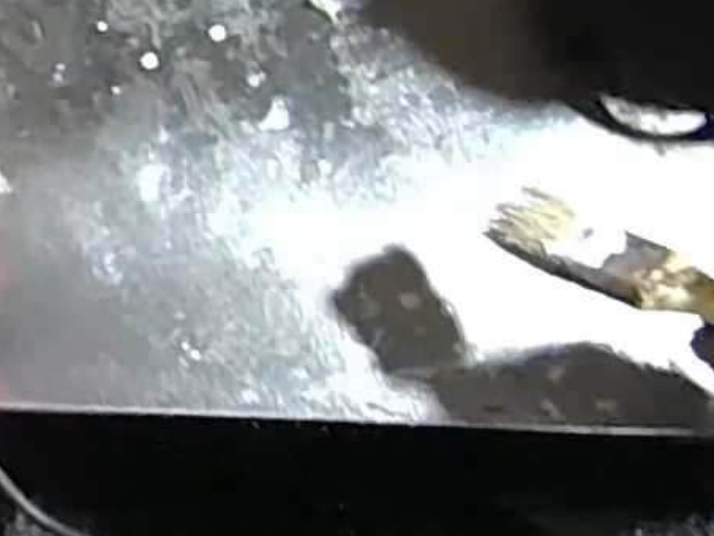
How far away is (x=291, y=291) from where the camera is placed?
45.2 centimetres

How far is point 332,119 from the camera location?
0.471 meters

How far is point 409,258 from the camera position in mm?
460

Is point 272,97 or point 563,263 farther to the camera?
point 272,97

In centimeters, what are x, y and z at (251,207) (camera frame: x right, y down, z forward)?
(-4.9, -2.8, 45.5)

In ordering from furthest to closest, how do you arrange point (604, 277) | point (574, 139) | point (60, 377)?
point (574, 139), point (60, 377), point (604, 277)

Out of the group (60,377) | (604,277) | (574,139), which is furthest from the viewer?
(574,139)

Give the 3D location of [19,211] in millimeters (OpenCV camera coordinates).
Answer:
(-156, -26, 445)

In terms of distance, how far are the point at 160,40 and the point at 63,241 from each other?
0.108 metres

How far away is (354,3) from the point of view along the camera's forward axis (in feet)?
1.577

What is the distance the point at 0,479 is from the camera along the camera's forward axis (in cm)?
33.3

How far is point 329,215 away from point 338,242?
1.3cm

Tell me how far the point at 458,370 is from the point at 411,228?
0.222ft

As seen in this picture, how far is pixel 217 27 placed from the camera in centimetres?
47.2

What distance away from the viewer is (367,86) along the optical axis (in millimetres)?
475

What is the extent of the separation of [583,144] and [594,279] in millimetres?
126

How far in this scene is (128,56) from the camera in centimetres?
46.5

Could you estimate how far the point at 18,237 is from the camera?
442 mm

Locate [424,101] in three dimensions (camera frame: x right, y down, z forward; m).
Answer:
(0.031, -0.079, 0.475)

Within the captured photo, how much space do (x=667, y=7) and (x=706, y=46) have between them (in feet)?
0.083

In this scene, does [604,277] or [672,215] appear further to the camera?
[672,215]

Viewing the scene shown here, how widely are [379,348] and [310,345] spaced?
0.031 meters

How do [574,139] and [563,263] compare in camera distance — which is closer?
[563,263]
